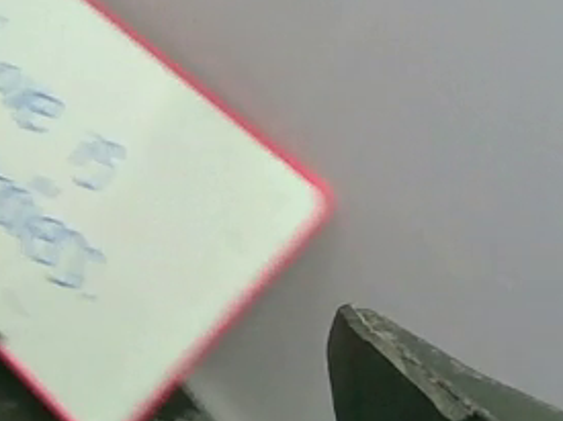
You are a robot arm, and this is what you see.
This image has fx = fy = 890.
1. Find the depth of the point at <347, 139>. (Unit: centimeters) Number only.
76.2
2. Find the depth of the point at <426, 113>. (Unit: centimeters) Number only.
72.0
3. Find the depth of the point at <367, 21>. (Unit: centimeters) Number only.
73.0
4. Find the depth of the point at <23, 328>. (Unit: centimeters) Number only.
77.0
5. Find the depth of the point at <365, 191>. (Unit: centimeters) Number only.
76.2
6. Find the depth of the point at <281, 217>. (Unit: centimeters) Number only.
77.8
